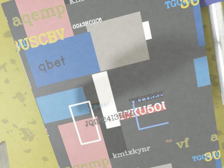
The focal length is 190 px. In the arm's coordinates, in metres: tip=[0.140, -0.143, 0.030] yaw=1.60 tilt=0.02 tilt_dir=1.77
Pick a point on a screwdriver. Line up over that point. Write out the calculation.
Screwdriver: pixel (217, 36)
Spot straight below the gripper: (115, 121)
Gap right in the image: about 0.070 m
Gap up in the image: about 0.057 m
Image right, in the arm's axes = (cos(yaw), sin(yaw)) = (cos(1.60), sin(1.60)) = (-0.029, 1.000)
Image up, in the arm's axes = (-sin(yaw), cos(yaw)) = (-1.000, -0.029)
Move = gap right * image right + gap up * image up = 0.070 * (-0.029, 1.000) + 0.057 * (-1.000, -0.029) = (-0.059, 0.068) m
New position = tip + move = (0.140, -0.143) + (-0.059, 0.068) = (0.081, -0.075) m
Length of the move = sqrt((-0.059)^2 + 0.068^2) = 0.090 m
Lined up already (within 0.02 m)? 0.090 >= 0.02, so no
